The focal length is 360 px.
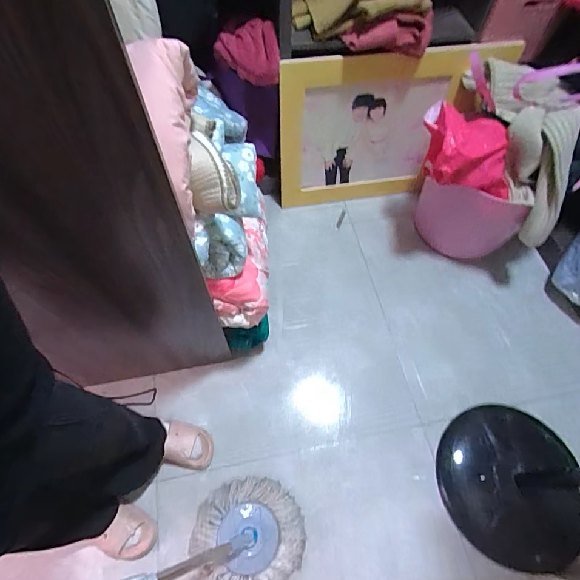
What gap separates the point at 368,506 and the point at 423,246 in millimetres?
988

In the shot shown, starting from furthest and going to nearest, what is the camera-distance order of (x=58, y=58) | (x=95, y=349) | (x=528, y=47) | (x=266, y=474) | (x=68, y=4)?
1. (x=528, y=47)
2. (x=266, y=474)
3. (x=95, y=349)
4. (x=58, y=58)
5. (x=68, y=4)

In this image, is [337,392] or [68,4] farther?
[337,392]

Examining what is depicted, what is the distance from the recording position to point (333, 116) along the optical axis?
1.188 m

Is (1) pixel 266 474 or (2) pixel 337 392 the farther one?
(2) pixel 337 392

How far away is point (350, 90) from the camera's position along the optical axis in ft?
3.698

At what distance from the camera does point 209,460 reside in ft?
3.312

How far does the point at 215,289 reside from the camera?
2.819ft

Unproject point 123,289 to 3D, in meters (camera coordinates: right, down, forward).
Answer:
(-0.329, -0.002, 0.709)

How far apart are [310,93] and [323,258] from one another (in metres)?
0.563

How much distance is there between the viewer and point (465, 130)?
1.048 meters

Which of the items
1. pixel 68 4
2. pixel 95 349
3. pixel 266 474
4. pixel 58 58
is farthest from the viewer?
pixel 266 474

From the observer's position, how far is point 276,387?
1143 mm

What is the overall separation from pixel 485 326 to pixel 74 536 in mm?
1351

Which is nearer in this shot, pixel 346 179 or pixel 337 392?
pixel 337 392

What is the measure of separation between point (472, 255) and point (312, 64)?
0.918 m

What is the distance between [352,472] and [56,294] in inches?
34.36

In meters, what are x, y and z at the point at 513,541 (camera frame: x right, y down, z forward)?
(0.588, 0.662, 0.945)

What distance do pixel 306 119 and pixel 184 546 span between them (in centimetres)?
129.8

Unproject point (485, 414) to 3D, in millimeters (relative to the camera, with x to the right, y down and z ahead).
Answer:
(598, 382, 1100)

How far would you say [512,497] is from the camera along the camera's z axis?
995mm

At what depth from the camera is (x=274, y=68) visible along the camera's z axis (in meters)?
1.108

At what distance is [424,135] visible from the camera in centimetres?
128.6
